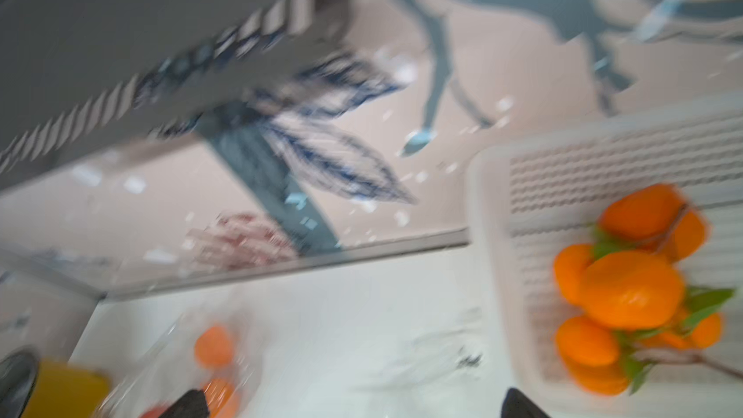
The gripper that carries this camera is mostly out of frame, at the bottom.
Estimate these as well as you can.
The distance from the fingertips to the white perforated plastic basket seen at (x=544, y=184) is 0.355 meters.
